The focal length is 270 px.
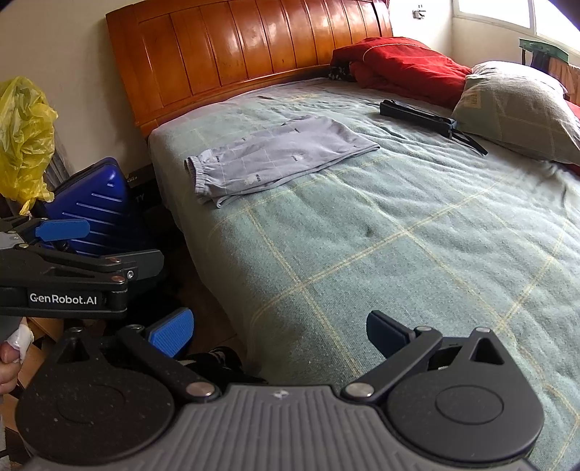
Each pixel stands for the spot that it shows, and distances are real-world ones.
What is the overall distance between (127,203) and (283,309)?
678 millimetres

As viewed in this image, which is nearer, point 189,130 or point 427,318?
point 427,318

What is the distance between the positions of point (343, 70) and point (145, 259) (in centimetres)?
120.9

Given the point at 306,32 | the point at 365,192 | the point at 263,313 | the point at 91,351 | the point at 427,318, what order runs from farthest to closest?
1. the point at 306,32
2. the point at 365,192
3. the point at 263,313
4. the point at 427,318
5. the point at 91,351

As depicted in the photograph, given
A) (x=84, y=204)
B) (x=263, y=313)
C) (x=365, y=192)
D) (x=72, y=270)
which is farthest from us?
(x=84, y=204)

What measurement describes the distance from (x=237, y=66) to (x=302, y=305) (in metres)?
1.06

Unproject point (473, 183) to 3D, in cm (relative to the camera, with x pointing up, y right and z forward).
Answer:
(11.2, 32.6, 36.2)

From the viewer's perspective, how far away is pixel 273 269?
0.29 m

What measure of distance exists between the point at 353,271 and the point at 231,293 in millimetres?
146

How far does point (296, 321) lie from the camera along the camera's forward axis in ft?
0.80

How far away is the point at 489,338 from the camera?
0.226ft

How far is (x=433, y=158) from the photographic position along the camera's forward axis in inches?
16.85

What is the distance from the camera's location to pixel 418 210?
0.32 metres

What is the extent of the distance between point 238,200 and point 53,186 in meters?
0.84

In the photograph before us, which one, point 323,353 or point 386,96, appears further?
point 386,96

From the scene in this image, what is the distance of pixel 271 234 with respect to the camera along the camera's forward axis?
33.1 centimetres

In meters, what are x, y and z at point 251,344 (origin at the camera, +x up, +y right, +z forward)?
(-0.105, -0.033, 0.285)

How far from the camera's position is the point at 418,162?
416 mm

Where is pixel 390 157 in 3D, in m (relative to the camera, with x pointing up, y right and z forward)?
(0.162, 0.193, 0.429)

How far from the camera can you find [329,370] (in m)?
0.21

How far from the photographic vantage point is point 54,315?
3.39 inches

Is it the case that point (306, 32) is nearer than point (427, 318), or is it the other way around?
point (427, 318)

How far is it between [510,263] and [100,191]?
0.90 meters
